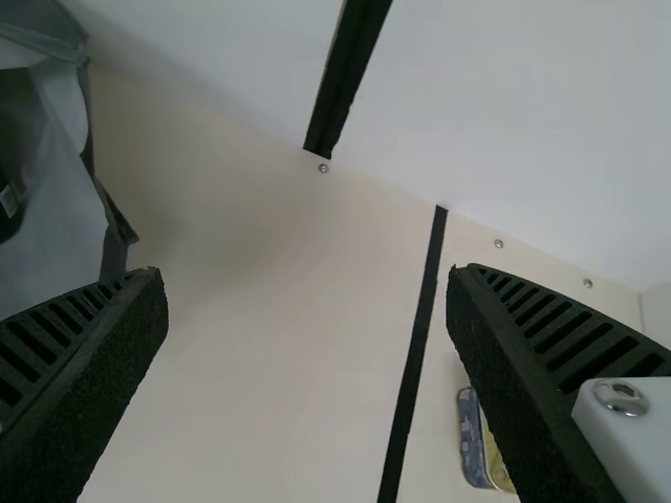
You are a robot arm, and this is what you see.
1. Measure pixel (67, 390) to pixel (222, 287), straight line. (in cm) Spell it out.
thirty-six centimetres
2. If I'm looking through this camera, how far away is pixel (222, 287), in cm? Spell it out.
forty-two centimetres
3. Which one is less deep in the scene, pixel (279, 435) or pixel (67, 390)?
pixel (67, 390)
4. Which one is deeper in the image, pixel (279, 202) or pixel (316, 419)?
pixel (279, 202)
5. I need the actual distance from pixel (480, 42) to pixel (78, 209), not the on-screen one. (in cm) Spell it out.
thirty-seven centimetres
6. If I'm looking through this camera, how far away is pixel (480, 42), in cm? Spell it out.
thirty-seven centimetres
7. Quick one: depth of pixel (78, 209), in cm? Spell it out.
thirty-one centimetres
